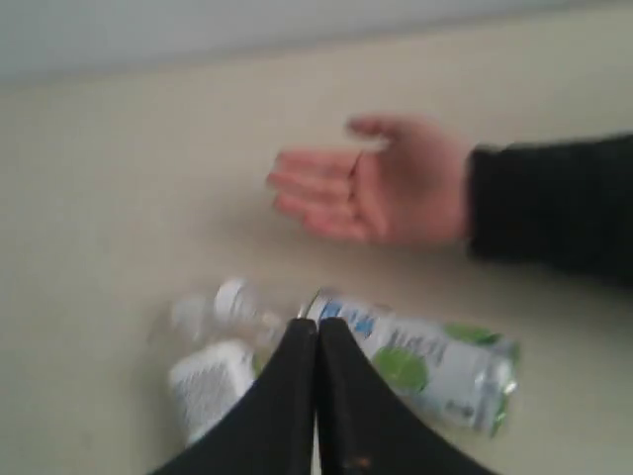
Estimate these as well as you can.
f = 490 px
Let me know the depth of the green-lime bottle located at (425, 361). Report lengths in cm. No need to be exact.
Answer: Somewhere near 33 centimeters.
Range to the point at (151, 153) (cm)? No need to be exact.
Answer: 62 centimeters.
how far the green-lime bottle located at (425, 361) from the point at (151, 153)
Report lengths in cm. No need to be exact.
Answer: They're about 44 centimeters apart.
